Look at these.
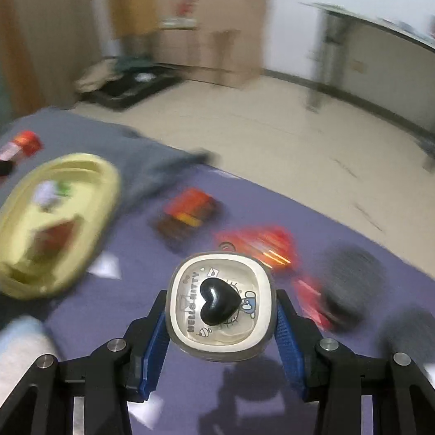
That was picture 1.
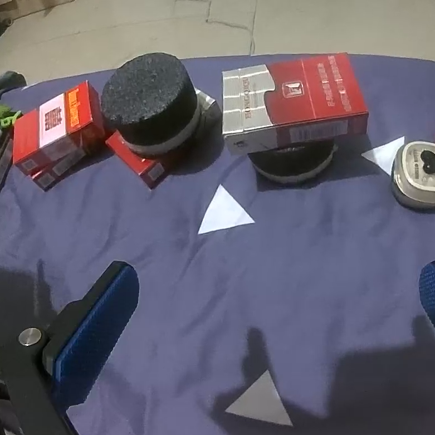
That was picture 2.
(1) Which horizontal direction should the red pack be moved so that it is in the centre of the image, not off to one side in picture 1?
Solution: right
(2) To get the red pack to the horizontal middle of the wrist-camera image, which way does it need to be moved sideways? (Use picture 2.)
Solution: left
